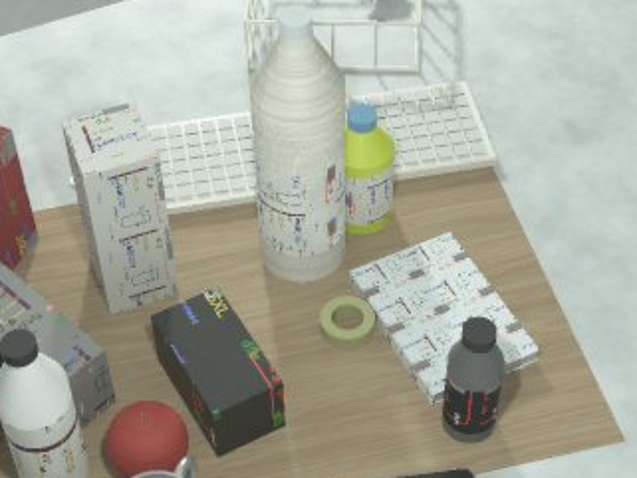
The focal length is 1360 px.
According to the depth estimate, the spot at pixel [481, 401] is 4.0ft from the camera.
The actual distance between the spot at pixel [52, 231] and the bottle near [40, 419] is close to 1.2ft.
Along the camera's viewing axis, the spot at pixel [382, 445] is 4.1ft out.
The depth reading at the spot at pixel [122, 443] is 3.9ft.
